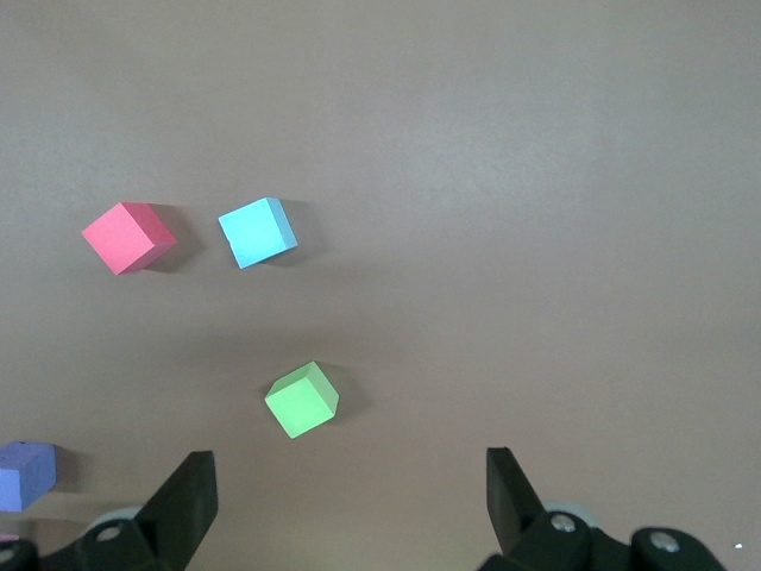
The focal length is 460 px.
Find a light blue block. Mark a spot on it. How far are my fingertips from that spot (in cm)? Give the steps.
Where the fingertips would meet: at (353, 455), depth: about 16.4 cm
Light blue block: at (257, 231), depth: about 50.1 cm
Forward = object depth - fingertip depth = 50.1 - 16.4 = 33.7 cm
Right of the fingertips: about -12.6 cm
Down from the fingertips: about -12.1 cm
Straight-line distance = sqrt(forward^2 + right^2 + down^2) = sqrt(33.7^2 + (-12.6)^2 + (-12.1)^2) = 38.0 cm
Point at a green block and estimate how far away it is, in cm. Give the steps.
Pixel: (302, 399)
Edges: (275, 416), (329, 384)
Size in pixels = sqrt((329 - 275)^2 + (416 - 384)^2) = 63 px
Physical size: about 7.5 cm
Depth = focal length * physical size / size in pixels = 460 * 7.5 / 63 = 54.8 cm
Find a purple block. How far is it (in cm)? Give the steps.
Pixel: (27, 463)
Edges: (27, 443), (27, 506)
Size in pixels = 506 - 443 = 63 px
Physical size: about 7.8 cm
Depth = focal length * physical size / size in pixels = 460 * 7.8 / 63 = 57.0 cm
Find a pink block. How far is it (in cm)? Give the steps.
Pixel: (127, 237)
Edges: (103, 258), (156, 215)
Size in pixels = sqrt((156 - 103)^2 + (258 - 215)^2) = 68 px
Physical size: about 7.8 cm
Depth = focal length * physical size / size in pixels = 460 * 7.8 / 68 = 52.8 cm
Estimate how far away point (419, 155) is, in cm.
54.3
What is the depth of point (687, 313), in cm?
56.8
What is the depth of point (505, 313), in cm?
57.2
